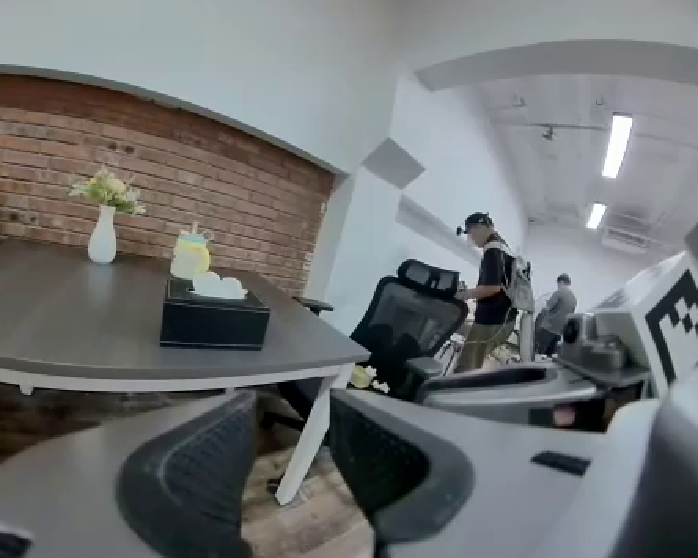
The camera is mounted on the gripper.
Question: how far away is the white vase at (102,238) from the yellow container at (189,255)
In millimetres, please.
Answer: I get 316 mm.

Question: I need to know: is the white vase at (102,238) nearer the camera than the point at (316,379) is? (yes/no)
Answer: Yes.

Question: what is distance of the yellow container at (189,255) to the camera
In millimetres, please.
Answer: The depth is 688 mm.

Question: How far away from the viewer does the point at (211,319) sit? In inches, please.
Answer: The point at (211,319) sits about 14.9 in away.

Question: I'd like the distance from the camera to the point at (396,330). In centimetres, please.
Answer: Approximately 125.3 cm.

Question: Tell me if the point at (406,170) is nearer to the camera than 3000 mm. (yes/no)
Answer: Yes.

